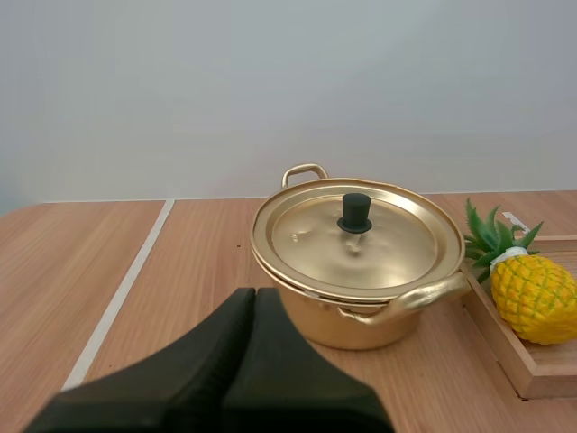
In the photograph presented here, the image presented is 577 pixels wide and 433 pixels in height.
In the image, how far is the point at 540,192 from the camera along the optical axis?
50.4 centimetres

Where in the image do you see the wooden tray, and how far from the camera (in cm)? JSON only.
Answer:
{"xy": [532, 379], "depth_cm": 22.9}

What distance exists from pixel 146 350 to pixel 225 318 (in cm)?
21.8

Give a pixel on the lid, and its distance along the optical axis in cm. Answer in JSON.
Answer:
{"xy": [315, 237], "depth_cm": 27.8}

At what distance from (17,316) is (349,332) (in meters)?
0.288

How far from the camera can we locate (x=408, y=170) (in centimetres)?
48.7

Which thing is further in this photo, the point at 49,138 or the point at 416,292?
the point at 49,138

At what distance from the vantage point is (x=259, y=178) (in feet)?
1.585

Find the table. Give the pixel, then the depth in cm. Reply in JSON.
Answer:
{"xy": [81, 261], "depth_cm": 37.2}

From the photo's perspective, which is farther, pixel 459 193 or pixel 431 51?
pixel 459 193

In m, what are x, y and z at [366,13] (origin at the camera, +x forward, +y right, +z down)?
(0.384, 0.079, -0.224)

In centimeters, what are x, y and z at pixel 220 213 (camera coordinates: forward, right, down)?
(46.2, -9.8, -0.3)

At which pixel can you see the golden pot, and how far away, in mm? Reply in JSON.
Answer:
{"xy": [356, 327], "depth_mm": 247}

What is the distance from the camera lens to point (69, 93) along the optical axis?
41.4cm

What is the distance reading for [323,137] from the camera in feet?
1.501

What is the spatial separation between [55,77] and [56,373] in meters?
0.332

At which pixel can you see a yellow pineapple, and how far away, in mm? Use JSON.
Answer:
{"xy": [534, 298], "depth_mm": 242}

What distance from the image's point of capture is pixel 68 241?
404 mm

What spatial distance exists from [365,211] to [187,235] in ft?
0.760

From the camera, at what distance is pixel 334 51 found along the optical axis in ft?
1.327

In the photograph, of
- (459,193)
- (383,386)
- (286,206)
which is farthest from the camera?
(459,193)

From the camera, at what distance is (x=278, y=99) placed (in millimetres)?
430
